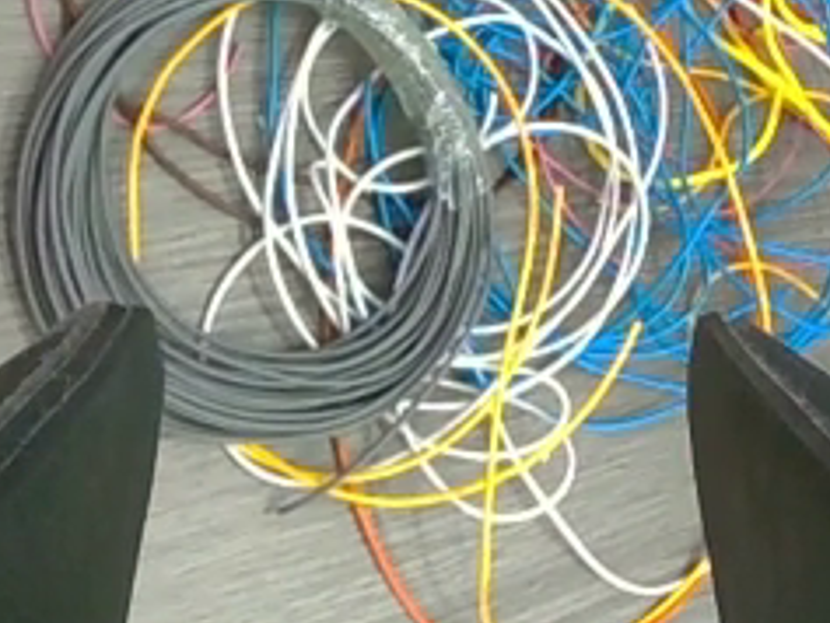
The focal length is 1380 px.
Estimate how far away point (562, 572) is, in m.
0.381
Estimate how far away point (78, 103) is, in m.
0.312
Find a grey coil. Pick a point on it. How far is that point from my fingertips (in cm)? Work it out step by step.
Where the fingertips would meet: at (420, 347), depth ≈ 14.9 cm
Grey coil: at (232, 390), depth ≈ 32.1 cm
Forward = object depth − fingertip depth = 32.1 − 14.9 = 17.2 cm
Right of the fingertips ≈ -4.8 cm
Down from the fingertips ≈ 3.1 cm
Distance = √(forward² + right² + down²) = √(17.2² + (-4.8)² + 3.1²) = 18.1 cm
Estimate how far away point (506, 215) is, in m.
0.387
